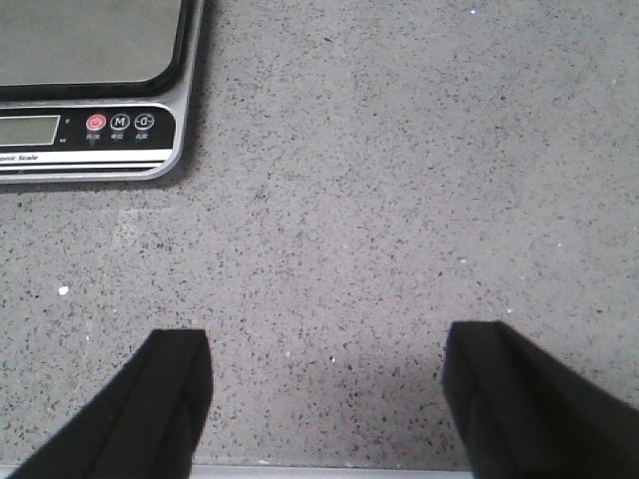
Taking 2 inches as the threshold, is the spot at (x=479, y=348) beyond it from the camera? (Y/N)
Y
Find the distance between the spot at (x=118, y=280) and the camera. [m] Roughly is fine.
0.28 meters
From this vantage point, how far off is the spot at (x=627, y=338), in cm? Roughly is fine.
25 centimeters
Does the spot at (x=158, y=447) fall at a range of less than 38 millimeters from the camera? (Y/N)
N
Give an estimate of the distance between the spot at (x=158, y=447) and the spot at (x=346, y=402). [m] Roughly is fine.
0.18 meters
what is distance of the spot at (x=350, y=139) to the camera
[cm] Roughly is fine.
31 centimeters
